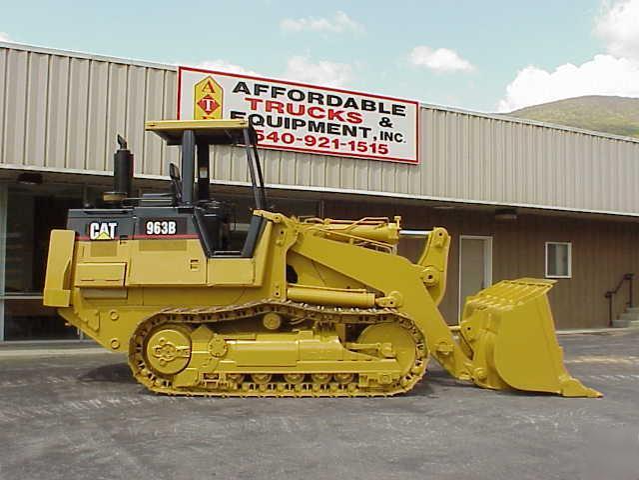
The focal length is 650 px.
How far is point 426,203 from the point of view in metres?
14.0

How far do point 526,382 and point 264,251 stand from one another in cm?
328

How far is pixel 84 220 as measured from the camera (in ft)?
24.4

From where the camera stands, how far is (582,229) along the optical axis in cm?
1703

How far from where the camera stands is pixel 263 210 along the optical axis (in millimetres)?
7500

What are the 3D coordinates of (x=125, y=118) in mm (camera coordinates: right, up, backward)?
(-3274, 2045, -10953)

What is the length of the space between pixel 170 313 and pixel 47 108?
5284 mm

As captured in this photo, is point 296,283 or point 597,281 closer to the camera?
point 296,283

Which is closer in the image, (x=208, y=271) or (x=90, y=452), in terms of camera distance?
(x=90, y=452)

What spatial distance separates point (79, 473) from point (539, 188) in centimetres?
1244

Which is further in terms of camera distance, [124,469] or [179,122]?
[179,122]

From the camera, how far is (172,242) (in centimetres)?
725

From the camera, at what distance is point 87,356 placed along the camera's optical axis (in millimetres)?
10492

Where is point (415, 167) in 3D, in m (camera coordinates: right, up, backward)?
(1.97, 1.48, -13.28)

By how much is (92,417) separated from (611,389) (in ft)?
20.0

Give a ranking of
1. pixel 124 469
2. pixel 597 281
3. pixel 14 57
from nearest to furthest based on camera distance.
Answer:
1. pixel 124 469
2. pixel 14 57
3. pixel 597 281

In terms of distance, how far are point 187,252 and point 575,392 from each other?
464cm

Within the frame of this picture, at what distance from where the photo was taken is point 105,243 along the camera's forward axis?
24.1ft

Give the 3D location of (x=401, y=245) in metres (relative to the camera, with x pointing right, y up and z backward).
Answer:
(1.82, -0.12, -14.38)

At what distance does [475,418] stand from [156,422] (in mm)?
3052

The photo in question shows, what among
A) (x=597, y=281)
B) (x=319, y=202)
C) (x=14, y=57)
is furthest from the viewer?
(x=597, y=281)

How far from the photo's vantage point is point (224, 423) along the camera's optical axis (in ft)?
19.7

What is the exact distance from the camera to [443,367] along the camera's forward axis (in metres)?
7.59
